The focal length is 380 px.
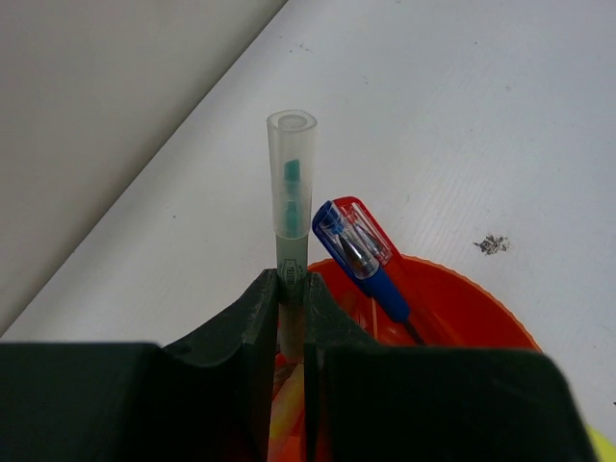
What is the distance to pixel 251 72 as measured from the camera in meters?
0.324

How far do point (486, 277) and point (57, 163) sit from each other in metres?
0.292

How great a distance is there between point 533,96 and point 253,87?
0.231 metres

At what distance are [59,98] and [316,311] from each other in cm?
21.0

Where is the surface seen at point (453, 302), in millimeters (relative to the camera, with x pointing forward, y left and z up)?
(171, -68, -30)

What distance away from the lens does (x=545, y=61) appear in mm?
313

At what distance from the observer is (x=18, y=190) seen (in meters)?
0.221

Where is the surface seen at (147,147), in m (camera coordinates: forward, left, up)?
(0.298, 0.124, 0.071)

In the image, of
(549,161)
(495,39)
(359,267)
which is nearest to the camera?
(359,267)

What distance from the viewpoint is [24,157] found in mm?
215

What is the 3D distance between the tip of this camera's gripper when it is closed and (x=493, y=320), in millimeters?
93

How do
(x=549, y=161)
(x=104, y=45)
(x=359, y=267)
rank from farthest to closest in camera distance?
(x=549, y=161), (x=104, y=45), (x=359, y=267)

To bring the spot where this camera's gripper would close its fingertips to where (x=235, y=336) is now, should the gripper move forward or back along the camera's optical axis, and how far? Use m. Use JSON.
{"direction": "back", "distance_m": 0.066}

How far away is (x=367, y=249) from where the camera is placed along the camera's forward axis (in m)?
0.169

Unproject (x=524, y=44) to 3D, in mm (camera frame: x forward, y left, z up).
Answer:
(320, -190, 166)

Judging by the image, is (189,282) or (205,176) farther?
(205,176)

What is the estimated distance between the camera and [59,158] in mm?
234

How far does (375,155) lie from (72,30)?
20.9 cm

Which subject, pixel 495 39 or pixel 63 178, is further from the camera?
pixel 495 39

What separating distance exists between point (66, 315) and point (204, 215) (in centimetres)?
11.8

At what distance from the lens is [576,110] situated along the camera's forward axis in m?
0.296

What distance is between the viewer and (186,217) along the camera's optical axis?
283 millimetres

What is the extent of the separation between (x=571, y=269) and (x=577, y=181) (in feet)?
0.227

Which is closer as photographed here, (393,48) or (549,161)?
(549,161)

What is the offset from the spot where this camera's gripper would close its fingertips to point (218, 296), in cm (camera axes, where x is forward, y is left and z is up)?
(11.2, 5.4, -2.5)

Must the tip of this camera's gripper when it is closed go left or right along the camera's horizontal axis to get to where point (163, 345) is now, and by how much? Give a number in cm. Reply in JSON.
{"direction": "left", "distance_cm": 9.0}

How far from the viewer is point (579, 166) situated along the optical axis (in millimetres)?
280
